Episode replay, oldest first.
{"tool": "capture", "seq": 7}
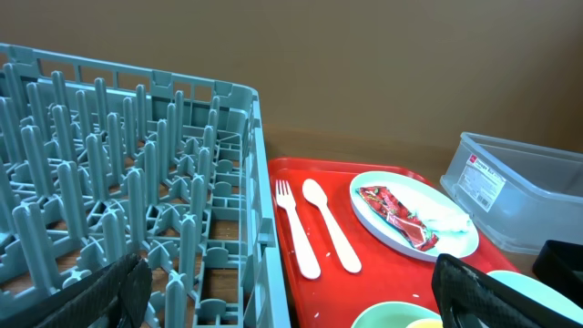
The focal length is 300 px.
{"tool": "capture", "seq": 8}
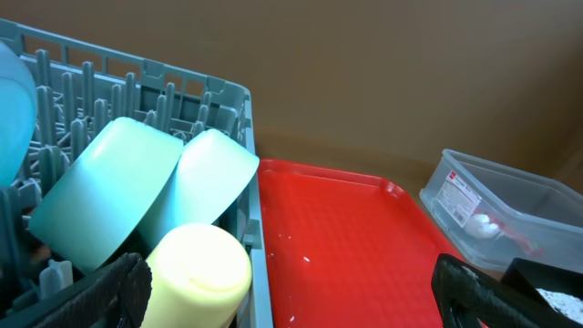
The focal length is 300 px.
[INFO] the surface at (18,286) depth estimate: 0.209 metres
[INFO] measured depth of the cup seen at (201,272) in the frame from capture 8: 0.156 metres
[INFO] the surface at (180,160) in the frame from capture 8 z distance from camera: 0.219 metres
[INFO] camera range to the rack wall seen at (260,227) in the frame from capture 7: 0.225 metres
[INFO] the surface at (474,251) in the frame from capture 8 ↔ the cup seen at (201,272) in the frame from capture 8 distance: 0.442 metres
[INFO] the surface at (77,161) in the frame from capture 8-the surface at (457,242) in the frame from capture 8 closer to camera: the surface at (77,161) in the frame from capture 8
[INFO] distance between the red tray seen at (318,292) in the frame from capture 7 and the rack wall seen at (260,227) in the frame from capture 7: 0.112 metres
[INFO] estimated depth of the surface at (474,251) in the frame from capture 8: 0.446 metres
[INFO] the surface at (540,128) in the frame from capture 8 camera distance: 0.751 metres
